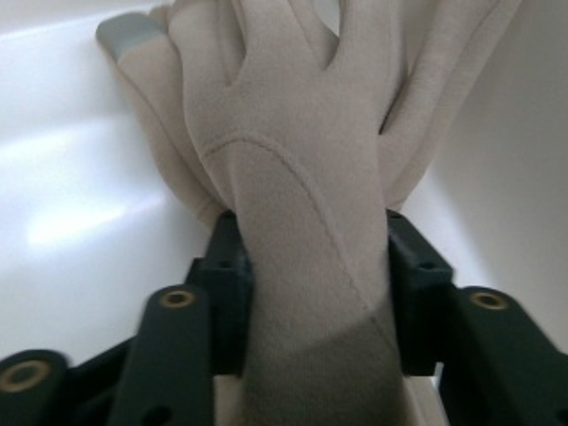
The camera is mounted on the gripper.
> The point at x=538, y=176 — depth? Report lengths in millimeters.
193 mm
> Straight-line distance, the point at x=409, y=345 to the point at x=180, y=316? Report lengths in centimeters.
5 cm
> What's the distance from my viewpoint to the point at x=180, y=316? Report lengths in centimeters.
7 cm
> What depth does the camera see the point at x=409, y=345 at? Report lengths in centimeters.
8 cm
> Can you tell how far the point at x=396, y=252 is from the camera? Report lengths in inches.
3 in
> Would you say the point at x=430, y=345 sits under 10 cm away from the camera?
yes
